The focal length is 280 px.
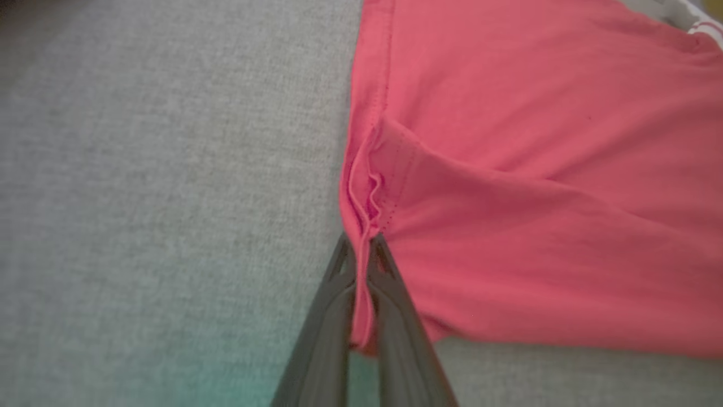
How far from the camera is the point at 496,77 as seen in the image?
139mm

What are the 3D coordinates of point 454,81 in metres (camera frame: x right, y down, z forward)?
(0.046, -0.066, 0.134)

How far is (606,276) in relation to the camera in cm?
10.8

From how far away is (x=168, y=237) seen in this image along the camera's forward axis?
0.091 metres

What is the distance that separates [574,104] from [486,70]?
2.05 inches

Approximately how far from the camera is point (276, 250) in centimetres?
9.7

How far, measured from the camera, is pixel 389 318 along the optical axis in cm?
6.8

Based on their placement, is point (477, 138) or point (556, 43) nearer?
point (477, 138)

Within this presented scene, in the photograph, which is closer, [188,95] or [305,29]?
[188,95]

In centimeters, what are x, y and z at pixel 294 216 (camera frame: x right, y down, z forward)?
(-2.5, 0.0, 10.1)

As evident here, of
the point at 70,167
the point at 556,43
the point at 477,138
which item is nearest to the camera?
the point at 70,167

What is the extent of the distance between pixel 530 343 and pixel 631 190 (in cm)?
9.4

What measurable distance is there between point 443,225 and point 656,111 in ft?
0.516

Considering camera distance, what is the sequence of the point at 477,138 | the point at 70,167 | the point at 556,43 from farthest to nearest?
the point at 556,43 → the point at 477,138 → the point at 70,167

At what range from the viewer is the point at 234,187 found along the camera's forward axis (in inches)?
3.92

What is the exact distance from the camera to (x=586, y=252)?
11.0cm

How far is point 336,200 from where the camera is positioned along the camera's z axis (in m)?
0.105

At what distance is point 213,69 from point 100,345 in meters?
0.107

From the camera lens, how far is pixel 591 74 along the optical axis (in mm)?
155

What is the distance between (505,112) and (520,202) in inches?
2.05

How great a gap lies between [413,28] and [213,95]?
104 mm

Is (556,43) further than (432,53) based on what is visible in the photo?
Yes

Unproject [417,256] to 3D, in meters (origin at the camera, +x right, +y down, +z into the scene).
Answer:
(0.021, 0.015, 0.101)
